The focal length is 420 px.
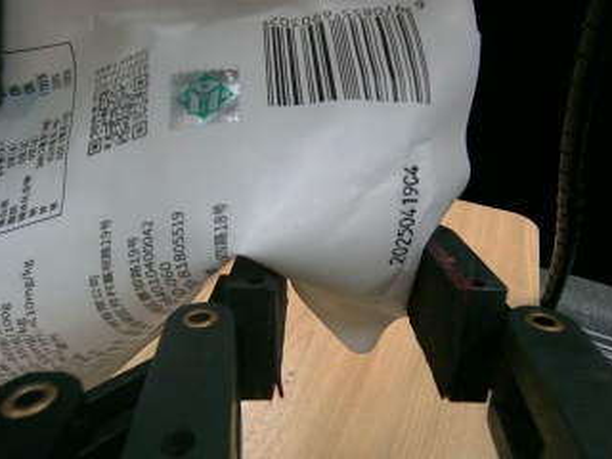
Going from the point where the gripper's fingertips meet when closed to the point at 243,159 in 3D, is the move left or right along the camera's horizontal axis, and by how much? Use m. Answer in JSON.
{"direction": "left", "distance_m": 0.022}

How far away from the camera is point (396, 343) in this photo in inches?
10.02

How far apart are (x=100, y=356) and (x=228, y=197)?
0.158 feet

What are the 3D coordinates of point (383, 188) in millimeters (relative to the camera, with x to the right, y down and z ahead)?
(15, -8, 79)

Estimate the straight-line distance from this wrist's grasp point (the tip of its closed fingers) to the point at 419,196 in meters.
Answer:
0.038

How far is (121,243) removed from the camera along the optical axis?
3.85 inches

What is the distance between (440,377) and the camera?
81mm

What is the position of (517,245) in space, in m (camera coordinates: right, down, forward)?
(0.179, 0.014, 0.351)

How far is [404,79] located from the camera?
7.9 centimetres

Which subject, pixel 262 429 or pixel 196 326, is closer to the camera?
pixel 196 326

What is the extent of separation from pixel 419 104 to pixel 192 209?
1.89 inches

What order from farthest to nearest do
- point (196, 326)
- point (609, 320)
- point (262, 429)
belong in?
1. point (609, 320)
2. point (262, 429)
3. point (196, 326)

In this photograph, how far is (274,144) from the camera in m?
0.080

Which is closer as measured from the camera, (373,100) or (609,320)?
(373,100)

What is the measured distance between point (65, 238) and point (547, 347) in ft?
0.336

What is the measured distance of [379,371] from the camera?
0.775 feet

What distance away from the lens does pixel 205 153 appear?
8.2 cm

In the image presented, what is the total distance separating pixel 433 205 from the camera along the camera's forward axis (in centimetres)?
8.2

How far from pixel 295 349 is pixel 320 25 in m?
0.200

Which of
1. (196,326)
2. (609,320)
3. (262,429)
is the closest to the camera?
(196,326)

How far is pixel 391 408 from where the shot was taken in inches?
8.56

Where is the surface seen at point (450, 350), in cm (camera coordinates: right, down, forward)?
(2.7, 2.2, 7.6)

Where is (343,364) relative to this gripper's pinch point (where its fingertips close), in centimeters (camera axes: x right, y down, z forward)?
(1.2, 7.0, 12.6)

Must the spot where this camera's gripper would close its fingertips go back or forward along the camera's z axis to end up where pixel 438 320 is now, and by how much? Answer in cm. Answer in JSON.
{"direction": "back", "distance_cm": 3.3}
